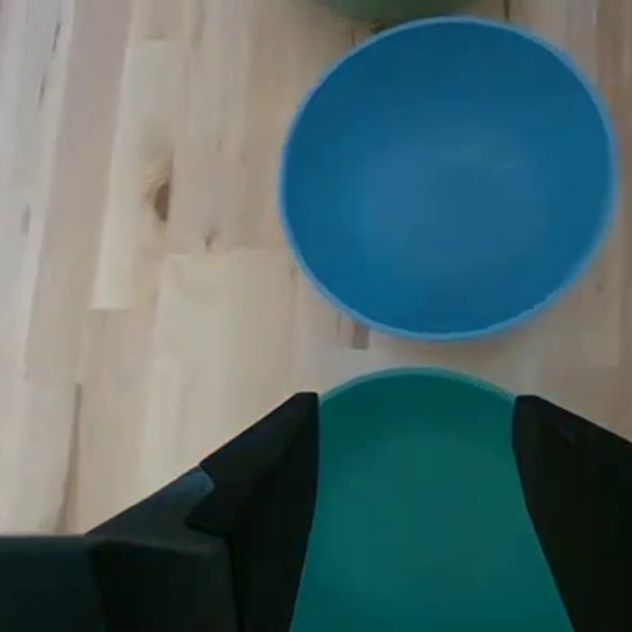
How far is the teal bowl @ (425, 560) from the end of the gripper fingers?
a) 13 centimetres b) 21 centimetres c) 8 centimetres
b)
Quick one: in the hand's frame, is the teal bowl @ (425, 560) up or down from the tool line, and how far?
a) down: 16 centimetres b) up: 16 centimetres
a)
